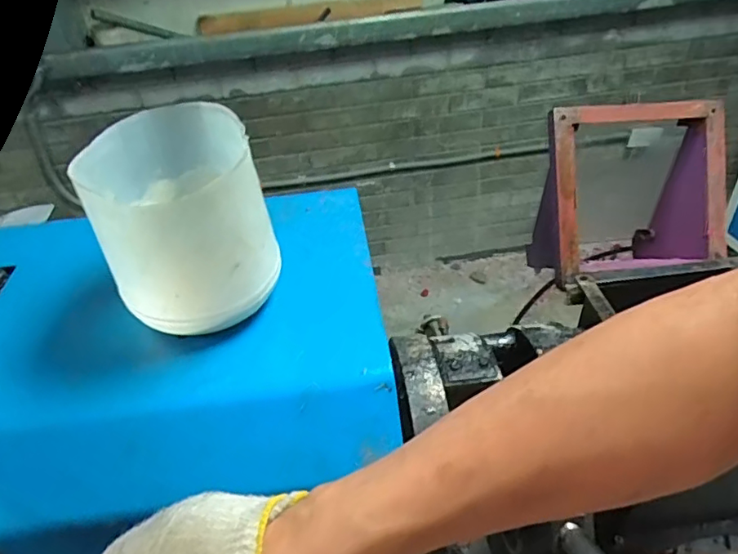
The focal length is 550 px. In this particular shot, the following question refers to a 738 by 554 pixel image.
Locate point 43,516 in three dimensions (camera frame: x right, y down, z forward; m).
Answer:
(-0.250, 0.184, 0.424)

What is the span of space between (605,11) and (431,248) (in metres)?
1.014

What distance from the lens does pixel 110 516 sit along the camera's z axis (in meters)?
0.424

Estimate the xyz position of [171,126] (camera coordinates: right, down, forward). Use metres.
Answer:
(-0.176, -0.134, 0.492)

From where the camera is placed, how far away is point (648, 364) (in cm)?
26.6

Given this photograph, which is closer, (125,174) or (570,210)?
(125,174)

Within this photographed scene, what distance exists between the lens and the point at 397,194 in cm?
208.7

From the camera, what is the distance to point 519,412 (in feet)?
0.939

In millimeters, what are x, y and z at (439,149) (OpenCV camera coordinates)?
(258, -463, 2020)

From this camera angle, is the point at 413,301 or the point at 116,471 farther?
the point at 413,301

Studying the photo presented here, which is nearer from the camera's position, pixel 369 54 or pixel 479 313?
pixel 369 54

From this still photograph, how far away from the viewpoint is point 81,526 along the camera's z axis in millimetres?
425

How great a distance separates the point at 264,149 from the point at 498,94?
2.663ft

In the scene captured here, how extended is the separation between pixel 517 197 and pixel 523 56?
1.775 feet

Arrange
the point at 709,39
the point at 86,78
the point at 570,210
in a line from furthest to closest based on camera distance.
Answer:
1. the point at 709,39
2. the point at 86,78
3. the point at 570,210

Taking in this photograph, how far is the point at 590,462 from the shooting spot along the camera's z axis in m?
0.272

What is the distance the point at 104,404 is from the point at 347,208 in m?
0.323

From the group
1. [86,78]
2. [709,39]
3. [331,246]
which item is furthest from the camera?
[709,39]

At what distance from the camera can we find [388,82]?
1820 mm

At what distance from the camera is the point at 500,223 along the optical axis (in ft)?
7.241

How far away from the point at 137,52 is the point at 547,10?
1206mm

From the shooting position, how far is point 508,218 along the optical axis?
2.201 metres

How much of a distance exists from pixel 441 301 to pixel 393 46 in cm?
94.3
